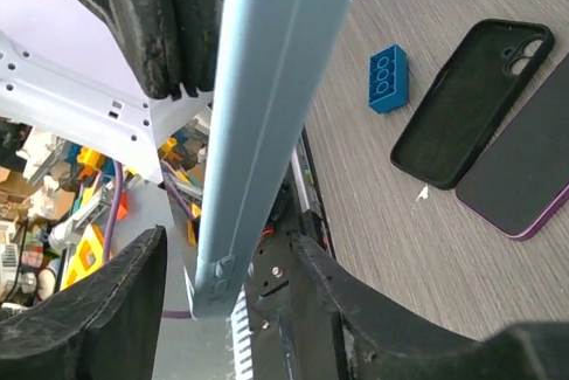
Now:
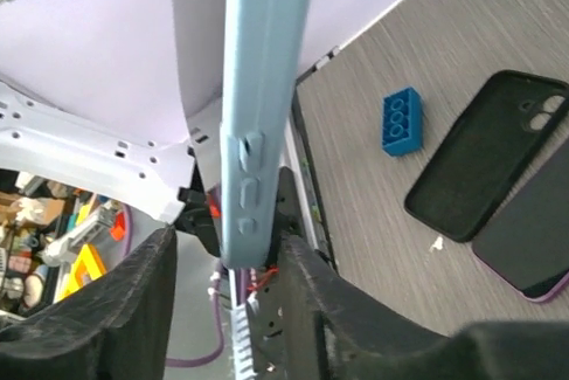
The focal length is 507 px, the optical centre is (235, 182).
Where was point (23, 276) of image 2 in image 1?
[36, 271]
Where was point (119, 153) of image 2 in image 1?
[113, 114]
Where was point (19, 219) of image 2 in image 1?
[30, 215]
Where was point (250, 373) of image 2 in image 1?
[246, 332]
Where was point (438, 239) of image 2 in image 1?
[424, 188]
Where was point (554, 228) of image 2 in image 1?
[534, 166]
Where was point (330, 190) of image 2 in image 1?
[320, 152]
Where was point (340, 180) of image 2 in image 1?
[330, 142]
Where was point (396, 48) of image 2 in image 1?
[383, 10]
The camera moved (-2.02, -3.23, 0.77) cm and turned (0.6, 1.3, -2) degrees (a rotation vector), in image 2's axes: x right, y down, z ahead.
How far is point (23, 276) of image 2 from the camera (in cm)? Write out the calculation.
In image 1: (36, 271)
Lens distortion: small
With the camera's turn undone = (36, 271) rotated by (-0.6, -1.3, 2) degrees = (19, 270)
Disparity in y = 270 - 276 = -6 px, too small to triangulate
Estimated depth: about 271.1 cm
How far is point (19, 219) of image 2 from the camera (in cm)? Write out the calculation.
In image 1: (30, 215)
Lens distortion: small
With the camera's turn undone = (30, 215) rotated by (-0.6, -1.3, 2) degrees = (15, 213)
Disparity in y = 213 - 219 = -6 px, too small to triangulate
Estimated depth: about 302.4 cm
